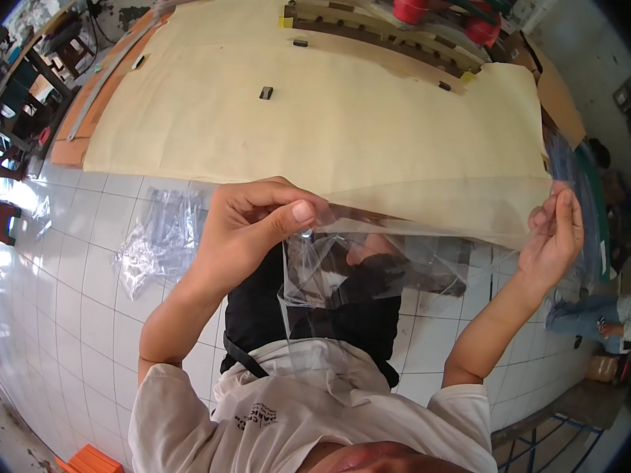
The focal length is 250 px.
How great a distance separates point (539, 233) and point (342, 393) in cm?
37.4

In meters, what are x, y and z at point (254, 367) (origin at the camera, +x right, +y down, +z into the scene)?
(-0.113, 0.243, 0.398)

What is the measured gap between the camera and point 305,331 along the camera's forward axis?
46.0cm

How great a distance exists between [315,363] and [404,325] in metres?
0.886

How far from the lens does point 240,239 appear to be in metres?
0.169

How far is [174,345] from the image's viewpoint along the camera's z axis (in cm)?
25.8

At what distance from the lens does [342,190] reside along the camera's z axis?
278 millimetres

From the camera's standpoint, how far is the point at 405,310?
112.9 centimetres

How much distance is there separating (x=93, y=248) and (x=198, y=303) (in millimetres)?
1501

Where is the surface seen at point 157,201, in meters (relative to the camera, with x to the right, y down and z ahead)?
(-0.807, -0.187, 1.054)

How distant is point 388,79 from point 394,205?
0.218m

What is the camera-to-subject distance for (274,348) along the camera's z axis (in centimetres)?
43.6

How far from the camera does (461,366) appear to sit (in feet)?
1.027

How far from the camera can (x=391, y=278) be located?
0.433m

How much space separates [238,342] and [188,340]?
8.22 inches

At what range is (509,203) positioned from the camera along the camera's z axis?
0.311 metres

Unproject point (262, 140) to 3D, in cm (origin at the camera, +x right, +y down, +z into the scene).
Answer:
(-6.3, -11.7, 27.7)
